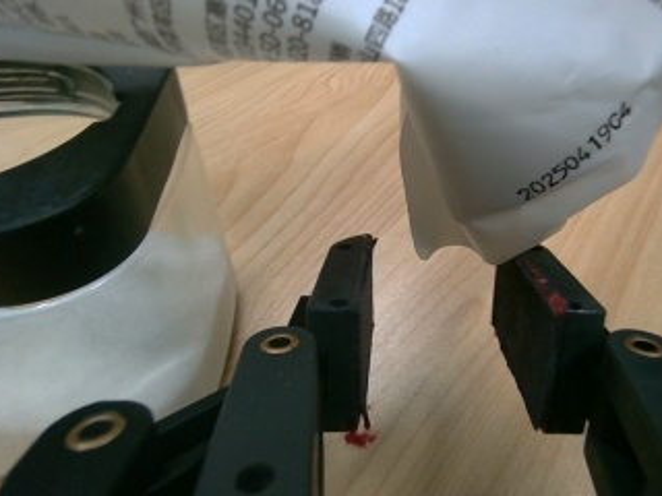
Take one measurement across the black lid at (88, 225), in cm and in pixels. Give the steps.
Actual size ≈ 2.1 cm
Opposite edges: (36, 160), (118, 263)
Apparent size = √((118 - 36)² + (263 - 160)²) = 132 px
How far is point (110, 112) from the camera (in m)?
0.093
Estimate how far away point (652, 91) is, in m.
0.060
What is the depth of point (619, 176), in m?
0.069
